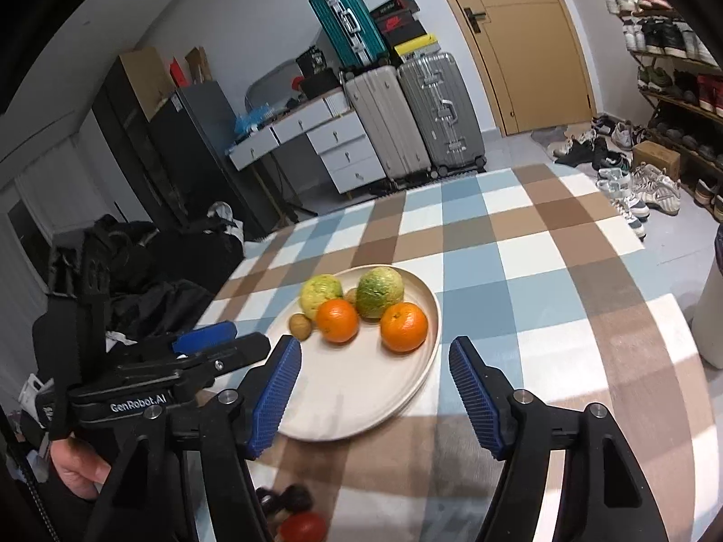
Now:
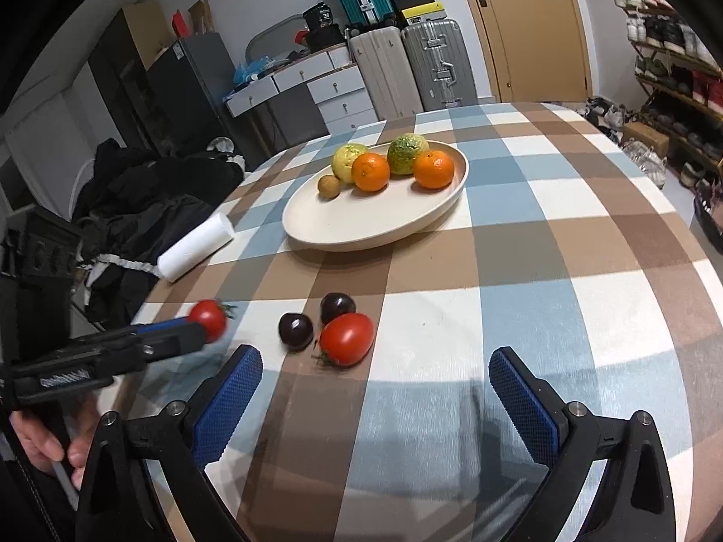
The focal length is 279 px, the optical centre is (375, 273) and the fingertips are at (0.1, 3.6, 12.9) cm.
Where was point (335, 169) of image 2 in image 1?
[304, 308]
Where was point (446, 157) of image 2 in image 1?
[418, 308]
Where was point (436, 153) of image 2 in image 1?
[405, 308]
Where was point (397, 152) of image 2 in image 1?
[364, 300]
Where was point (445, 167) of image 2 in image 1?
[414, 329]
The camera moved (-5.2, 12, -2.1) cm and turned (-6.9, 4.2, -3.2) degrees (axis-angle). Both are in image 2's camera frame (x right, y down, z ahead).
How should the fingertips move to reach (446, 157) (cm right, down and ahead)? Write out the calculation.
In image 1: (418, 308)
Lens distortion: too large to triangulate
Estimated depth ~ 24.4 cm
Right of the camera ~ 6.9 cm
Down from the camera ~ -11.1 cm
From the fingertips = (right, down, depth) - fingertips = (6.9, -11.1, 24.4) - (0.1, 3.6, 12.9) = (6.8, -14.7, 11.5) cm
Is that point where the fingertips would close? no
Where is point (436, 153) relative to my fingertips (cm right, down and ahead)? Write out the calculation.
In image 1: (405, 308)
Lens distortion: too large to triangulate
Estimated depth ~ 24.7 cm
Right of the camera ~ 6.0 cm
Down from the camera ~ -11.6 cm
From the fingertips = (right, down, depth) - fingertips = (6.0, -11.6, 24.7) - (0.1, 3.6, 12.9) = (5.9, -15.2, 11.8) cm
Is that point where the fingertips would close? no
